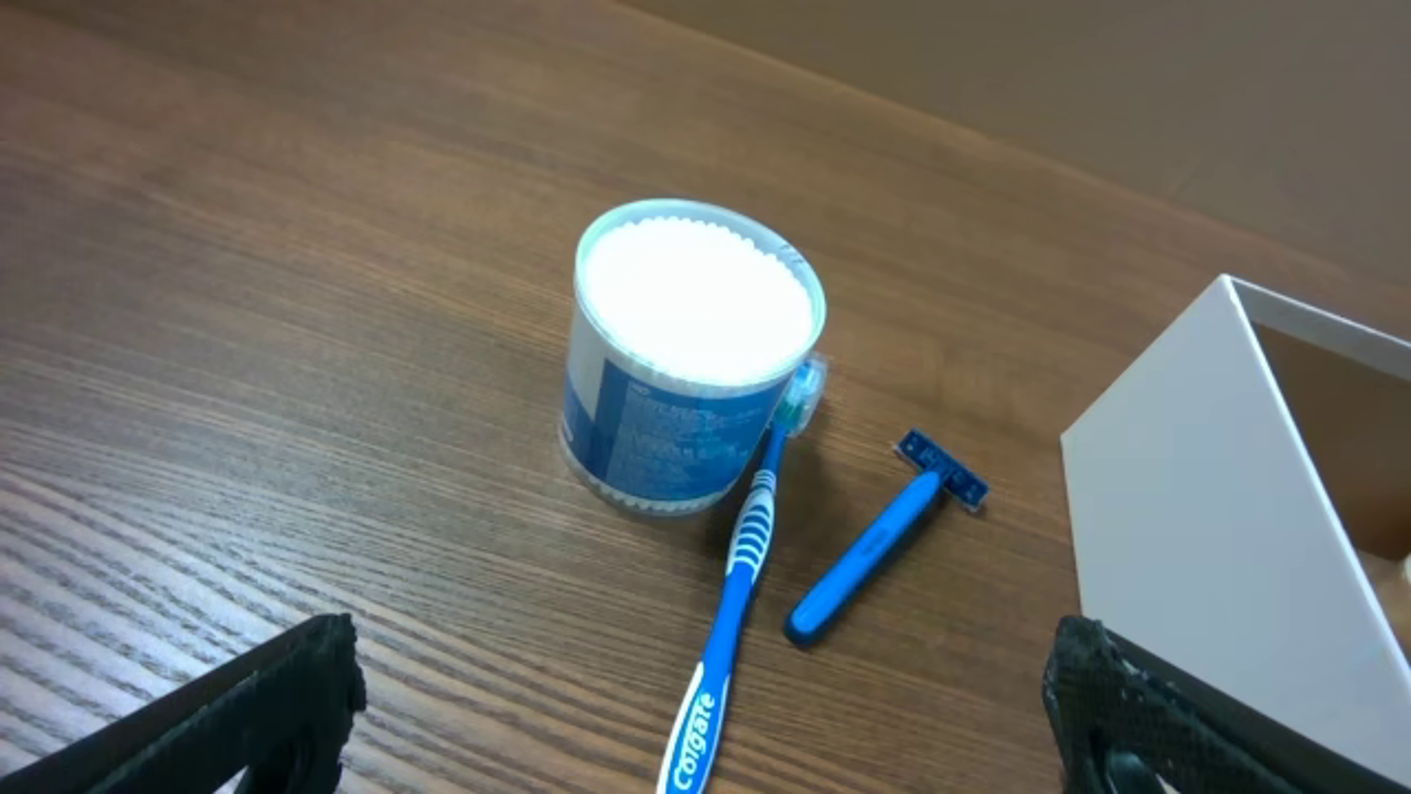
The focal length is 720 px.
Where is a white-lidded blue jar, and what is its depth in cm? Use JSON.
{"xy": [658, 433], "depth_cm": 22.6}
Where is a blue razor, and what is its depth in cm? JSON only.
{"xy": [942, 477], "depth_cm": 29.8}
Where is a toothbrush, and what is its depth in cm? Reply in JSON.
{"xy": [693, 742], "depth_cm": 21.1}
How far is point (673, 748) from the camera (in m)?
0.209
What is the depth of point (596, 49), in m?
0.496
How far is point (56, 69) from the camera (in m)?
0.347
